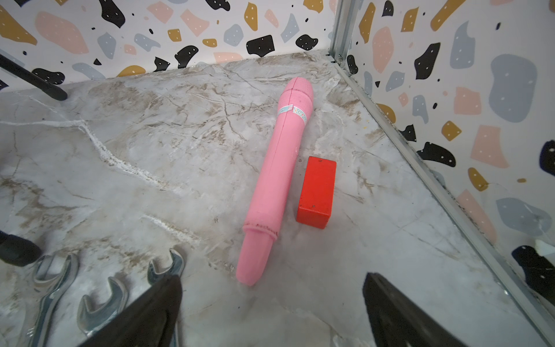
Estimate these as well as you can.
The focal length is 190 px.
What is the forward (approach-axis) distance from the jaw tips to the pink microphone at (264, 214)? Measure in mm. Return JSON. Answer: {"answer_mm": 69}
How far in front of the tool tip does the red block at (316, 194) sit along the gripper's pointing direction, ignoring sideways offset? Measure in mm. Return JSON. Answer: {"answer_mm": 86}
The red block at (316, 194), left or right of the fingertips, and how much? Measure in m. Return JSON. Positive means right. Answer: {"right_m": 0.038}
